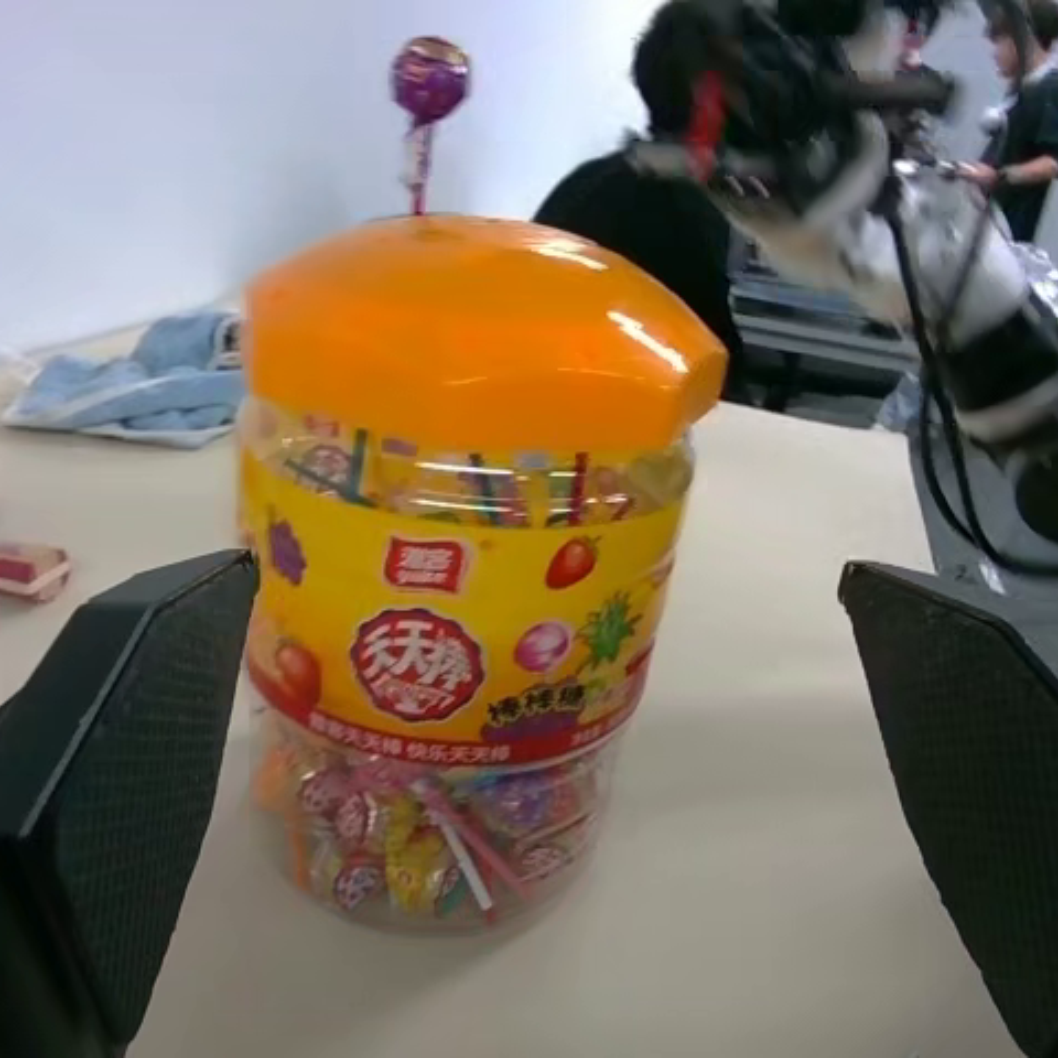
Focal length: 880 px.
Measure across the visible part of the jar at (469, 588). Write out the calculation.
Real span ≈ 20.1 cm
Endpoints: (447, 928), (493, 222)
Span in the image = √((493 - 447)² + (928 - 222)²) = 707 px
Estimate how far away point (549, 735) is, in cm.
22.9
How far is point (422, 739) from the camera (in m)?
0.223
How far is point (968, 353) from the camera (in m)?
0.373
